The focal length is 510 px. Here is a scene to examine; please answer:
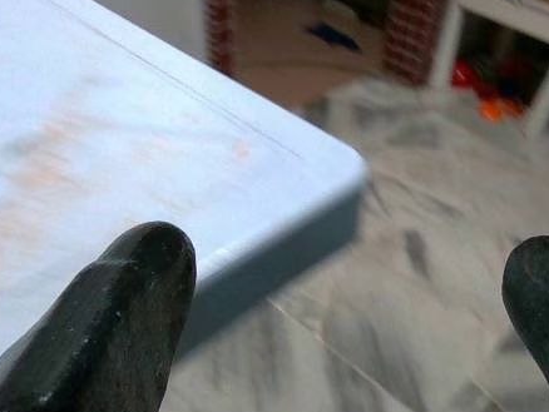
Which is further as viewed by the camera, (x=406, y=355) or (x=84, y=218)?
(x=406, y=355)

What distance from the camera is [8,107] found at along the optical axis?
275mm

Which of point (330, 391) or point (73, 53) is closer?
point (73, 53)

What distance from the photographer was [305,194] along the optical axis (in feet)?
0.737

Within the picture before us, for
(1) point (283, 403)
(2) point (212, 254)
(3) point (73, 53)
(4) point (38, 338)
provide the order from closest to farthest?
(4) point (38, 338), (2) point (212, 254), (3) point (73, 53), (1) point (283, 403)

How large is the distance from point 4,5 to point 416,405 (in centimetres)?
87.4

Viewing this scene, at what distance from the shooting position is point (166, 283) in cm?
8.6

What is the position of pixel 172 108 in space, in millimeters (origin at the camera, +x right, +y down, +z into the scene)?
(-54, -53, 279)

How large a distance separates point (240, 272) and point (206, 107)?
0.117m

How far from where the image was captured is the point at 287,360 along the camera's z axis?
3.240 feet

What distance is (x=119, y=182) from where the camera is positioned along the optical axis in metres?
0.227

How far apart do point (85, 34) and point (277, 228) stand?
23.3 centimetres

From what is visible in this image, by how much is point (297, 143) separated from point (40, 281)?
0.132m

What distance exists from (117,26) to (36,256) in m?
0.233

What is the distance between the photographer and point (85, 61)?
1.057 feet

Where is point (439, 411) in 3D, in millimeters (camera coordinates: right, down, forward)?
(305, 381, 909)

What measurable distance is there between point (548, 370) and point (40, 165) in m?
0.217

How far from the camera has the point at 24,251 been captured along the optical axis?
0.192m

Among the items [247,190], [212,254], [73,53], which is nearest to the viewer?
[212,254]

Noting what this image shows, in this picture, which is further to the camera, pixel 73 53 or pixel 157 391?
pixel 73 53

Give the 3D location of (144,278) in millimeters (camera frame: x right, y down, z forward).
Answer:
(-19, 11, 78)

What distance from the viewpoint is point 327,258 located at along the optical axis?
9.71 inches

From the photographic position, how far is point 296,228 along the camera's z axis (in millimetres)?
213
